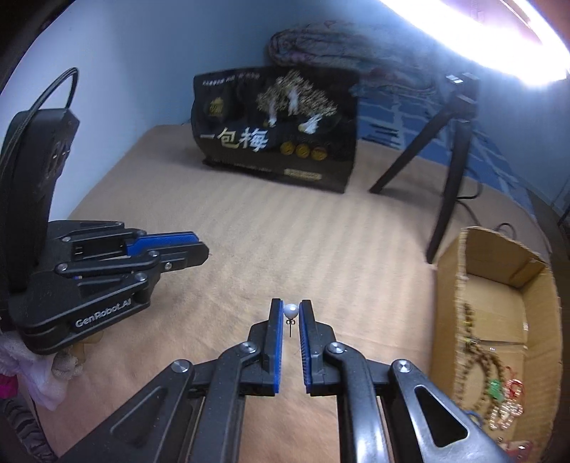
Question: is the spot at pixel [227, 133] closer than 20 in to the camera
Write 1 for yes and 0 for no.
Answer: 1

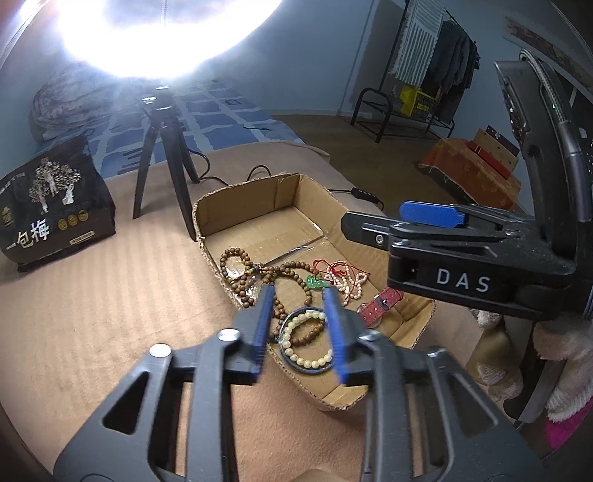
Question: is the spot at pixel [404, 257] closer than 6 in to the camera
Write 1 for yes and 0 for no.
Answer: 1

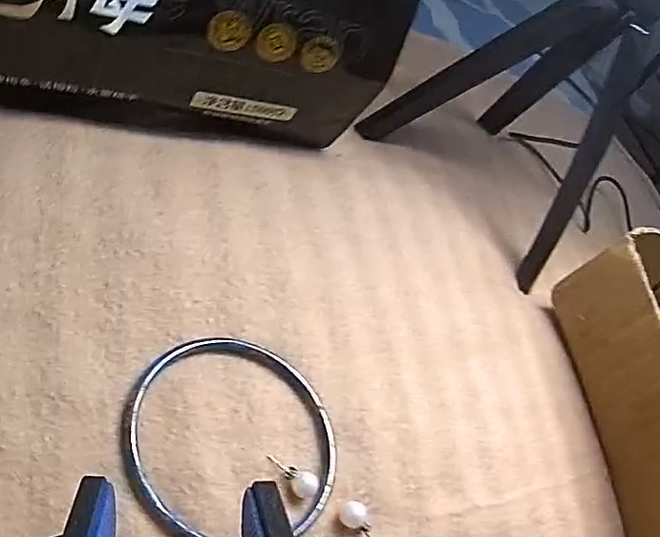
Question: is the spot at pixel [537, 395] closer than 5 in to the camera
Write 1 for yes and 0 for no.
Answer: 0

